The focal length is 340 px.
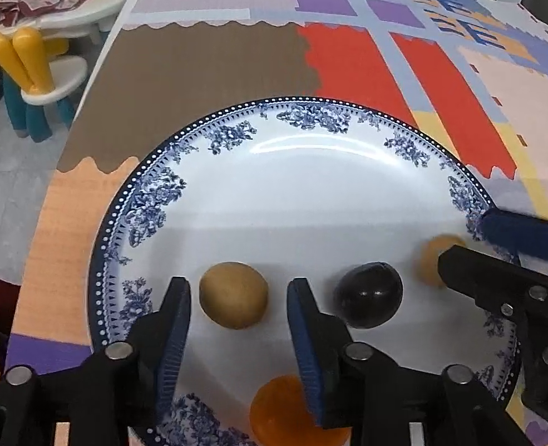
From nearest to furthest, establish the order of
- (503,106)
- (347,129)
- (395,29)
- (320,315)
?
(320,315), (347,129), (503,106), (395,29)

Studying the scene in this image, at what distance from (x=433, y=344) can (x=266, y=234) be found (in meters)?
0.099

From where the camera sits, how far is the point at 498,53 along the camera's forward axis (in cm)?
32.2

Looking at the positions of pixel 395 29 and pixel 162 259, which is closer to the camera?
pixel 162 259

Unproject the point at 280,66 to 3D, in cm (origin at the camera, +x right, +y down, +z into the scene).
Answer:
(0.7, -11.8, 24.1)

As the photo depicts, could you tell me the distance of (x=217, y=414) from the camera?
4.59 inches

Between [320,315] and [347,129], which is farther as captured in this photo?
[347,129]

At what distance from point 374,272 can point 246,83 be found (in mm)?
162

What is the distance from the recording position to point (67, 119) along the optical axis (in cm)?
105.8

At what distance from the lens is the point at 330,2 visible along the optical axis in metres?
0.317

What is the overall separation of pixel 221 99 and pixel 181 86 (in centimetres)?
3.3

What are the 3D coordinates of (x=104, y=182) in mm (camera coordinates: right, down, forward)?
(-93, -22, 171)

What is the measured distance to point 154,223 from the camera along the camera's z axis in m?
0.154

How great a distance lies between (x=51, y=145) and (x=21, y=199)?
0.826 feet

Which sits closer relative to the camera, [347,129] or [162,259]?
[162,259]

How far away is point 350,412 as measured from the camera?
0.230 feet

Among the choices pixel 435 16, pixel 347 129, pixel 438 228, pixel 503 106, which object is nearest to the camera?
pixel 438 228

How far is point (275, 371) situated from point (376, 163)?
4.99 inches

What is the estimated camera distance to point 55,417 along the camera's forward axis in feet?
0.200

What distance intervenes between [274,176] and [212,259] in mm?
57

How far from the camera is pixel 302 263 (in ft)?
0.524

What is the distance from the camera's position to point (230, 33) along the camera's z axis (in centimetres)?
26.2

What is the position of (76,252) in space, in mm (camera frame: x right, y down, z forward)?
(-96, 16, 148)
